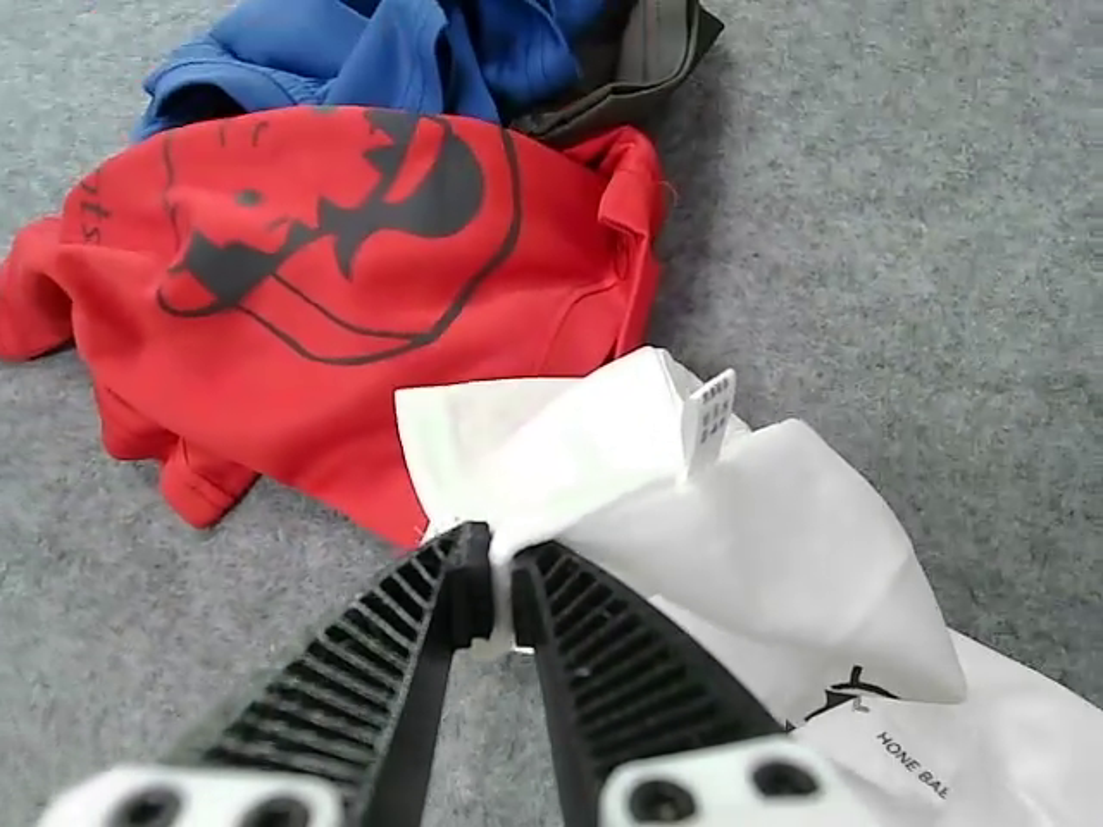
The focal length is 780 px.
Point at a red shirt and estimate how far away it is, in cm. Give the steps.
Position in the image: (259, 274)
Edges: (312, 495), (342, 108)
Apparent size = √((342 - 312)² + (495 - 108)²) = 388 px
Real size ≈ 13.7 cm
Depth = focal length · real size / apparent size = 780 · 13.7 / 388 = 27.5 cm
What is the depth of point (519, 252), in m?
0.27
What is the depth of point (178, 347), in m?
0.27
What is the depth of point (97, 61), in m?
0.40
